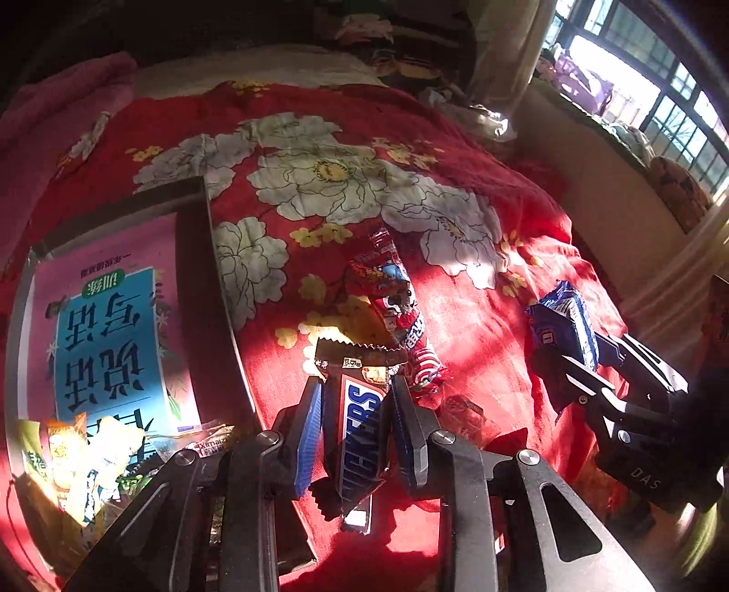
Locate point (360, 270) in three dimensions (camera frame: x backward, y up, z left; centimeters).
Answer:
(-18.0, 2.7, -0.1)

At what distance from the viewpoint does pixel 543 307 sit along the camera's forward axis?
0.126 m

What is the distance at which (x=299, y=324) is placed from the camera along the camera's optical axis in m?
0.184

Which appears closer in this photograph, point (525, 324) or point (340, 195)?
point (525, 324)

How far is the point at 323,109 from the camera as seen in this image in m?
0.380

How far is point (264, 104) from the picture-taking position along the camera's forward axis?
0.364m

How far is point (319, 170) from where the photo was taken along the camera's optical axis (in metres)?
0.270

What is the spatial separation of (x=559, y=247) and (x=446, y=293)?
23.6cm

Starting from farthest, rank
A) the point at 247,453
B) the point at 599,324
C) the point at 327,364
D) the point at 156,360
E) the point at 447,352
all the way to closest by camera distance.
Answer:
the point at 599,324 → the point at 447,352 → the point at 156,360 → the point at 327,364 → the point at 247,453

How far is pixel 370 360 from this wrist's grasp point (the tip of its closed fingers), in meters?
0.017

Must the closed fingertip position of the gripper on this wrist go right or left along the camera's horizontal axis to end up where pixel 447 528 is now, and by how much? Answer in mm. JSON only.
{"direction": "right", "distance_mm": 20}

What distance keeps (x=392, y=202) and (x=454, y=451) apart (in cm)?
21.9

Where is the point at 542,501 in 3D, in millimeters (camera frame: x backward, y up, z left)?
(-46, -46, -45)

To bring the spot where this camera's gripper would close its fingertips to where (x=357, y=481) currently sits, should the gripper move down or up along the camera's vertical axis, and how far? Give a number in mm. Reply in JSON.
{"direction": "down", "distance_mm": 28}

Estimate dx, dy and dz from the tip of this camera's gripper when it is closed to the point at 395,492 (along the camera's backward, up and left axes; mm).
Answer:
(-13, -73, -22)

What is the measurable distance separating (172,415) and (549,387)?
219mm

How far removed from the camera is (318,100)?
40.6 centimetres

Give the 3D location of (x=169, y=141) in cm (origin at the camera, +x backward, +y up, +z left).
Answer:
(-27.7, 24.3, 26.9)

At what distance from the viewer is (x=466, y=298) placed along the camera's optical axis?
226mm

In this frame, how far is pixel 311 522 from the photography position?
0.422 ft

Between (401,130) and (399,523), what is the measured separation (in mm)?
489

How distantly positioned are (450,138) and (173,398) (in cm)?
51.8

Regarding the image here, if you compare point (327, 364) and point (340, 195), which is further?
point (340, 195)

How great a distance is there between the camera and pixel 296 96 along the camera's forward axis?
0.397 meters

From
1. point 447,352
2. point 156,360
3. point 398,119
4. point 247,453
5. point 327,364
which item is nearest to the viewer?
point 247,453

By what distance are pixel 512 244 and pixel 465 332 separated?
0.551 ft

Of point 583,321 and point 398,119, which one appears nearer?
point 583,321
